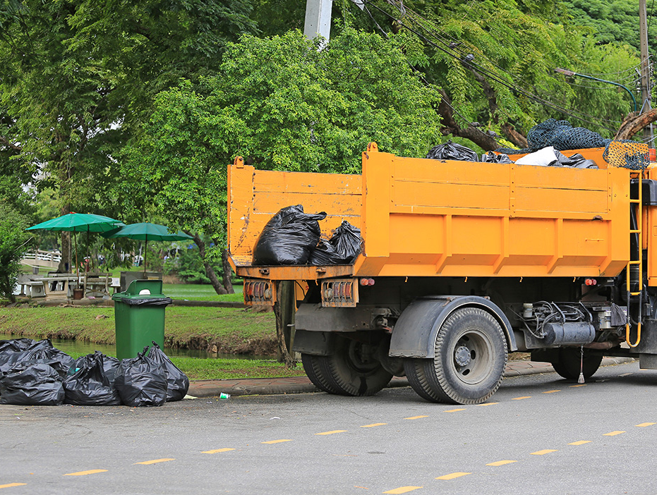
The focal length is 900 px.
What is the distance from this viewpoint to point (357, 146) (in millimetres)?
11819

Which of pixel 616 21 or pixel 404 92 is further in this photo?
pixel 616 21

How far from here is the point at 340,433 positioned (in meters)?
7.68

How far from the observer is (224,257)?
84.6 feet

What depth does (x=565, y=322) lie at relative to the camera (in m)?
10.5

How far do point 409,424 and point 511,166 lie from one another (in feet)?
10.1

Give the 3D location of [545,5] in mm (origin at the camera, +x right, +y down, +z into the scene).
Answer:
(4878, -5425, 20191)

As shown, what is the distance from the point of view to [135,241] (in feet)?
123

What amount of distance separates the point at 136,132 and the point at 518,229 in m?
7.96

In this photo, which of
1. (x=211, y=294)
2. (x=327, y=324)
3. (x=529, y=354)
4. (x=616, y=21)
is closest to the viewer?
(x=327, y=324)

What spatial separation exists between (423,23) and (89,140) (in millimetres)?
8028

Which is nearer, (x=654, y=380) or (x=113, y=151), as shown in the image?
(x=654, y=380)

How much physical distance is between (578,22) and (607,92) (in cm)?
1721

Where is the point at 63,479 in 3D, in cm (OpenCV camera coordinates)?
(-165, 144, 563)

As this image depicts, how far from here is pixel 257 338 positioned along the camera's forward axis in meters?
19.3

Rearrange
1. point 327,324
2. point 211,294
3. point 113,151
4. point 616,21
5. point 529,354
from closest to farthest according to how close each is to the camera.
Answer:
1. point 327,324
2. point 529,354
3. point 113,151
4. point 211,294
5. point 616,21

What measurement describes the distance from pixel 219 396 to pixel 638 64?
2916 cm

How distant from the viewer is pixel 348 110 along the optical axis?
12323 mm

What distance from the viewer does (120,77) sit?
58.6ft

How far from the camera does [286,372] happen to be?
12240 millimetres

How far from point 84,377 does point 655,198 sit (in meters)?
7.00

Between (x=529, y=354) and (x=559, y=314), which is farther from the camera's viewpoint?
(x=529, y=354)

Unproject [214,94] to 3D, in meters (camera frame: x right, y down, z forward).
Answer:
(-1.54, -2.06, 12.13)
